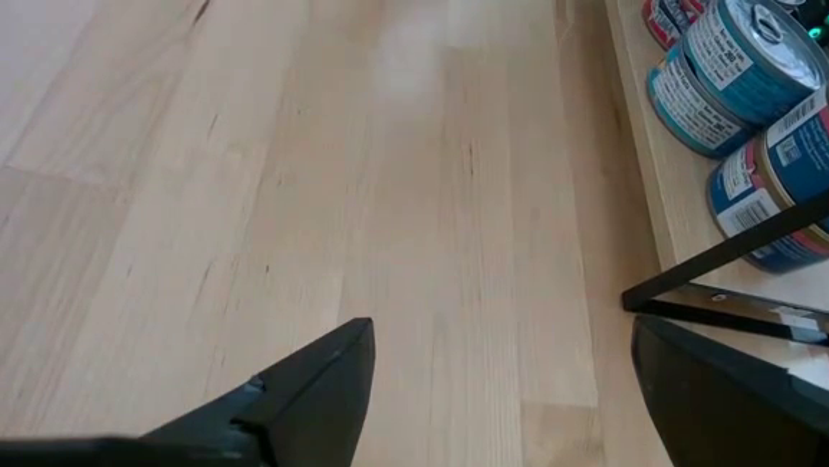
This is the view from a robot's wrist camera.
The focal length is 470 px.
- State the distance between the gripper fingertips and the tin at pixel (700,122).
- about 24.2 centimetres
